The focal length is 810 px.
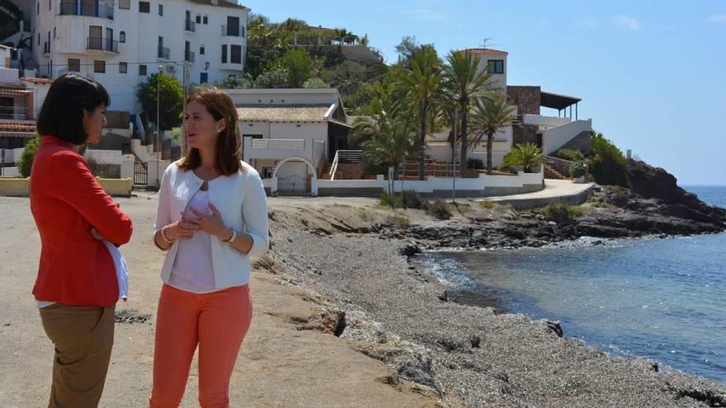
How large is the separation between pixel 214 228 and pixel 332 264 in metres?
20.4

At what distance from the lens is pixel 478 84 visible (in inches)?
1914

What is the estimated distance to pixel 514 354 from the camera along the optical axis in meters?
13.6

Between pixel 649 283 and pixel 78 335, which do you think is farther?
pixel 649 283

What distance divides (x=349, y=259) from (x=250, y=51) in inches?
2061

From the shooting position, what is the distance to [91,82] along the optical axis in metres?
4.15

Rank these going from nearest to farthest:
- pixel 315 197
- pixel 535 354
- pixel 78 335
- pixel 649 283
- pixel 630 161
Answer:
pixel 78 335 → pixel 535 354 → pixel 649 283 → pixel 315 197 → pixel 630 161

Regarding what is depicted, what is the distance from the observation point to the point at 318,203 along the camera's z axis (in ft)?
123

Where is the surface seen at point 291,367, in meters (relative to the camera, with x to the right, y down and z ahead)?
(-0.67, 1.53, 7.62)

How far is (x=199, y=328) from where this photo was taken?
434cm

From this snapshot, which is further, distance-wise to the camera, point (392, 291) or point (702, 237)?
point (702, 237)

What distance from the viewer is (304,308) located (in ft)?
34.7

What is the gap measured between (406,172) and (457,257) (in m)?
16.0

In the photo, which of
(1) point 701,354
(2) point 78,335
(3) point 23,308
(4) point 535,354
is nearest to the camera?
(2) point 78,335

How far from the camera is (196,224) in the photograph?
167 inches

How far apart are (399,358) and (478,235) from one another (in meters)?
29.5

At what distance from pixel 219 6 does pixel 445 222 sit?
118 feet

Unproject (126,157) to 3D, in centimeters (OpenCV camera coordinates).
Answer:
(-1243, -247, 4278)

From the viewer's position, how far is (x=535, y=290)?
78.0ft

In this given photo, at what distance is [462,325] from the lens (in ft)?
51.2

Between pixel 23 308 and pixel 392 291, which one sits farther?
pixel 392 291

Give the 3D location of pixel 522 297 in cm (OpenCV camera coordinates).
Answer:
(442, 258, 2253)

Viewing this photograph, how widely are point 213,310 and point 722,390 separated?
10517 mm
